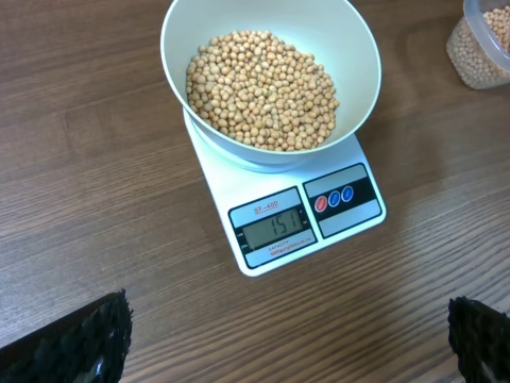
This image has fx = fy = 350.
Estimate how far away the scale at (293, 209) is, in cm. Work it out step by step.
Actual size ≈ 15.1 cm
Edges: (212, 196), (357, 141)
Size in the image = √((357 - 212)² + (196 - 141)²) = 155 px
Depth = focal length · actual size / size in the image = 350 · 15.1 / 155 = 34.1 cm
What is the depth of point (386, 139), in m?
0.381
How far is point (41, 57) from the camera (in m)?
0.323
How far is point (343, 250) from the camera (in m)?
0.335
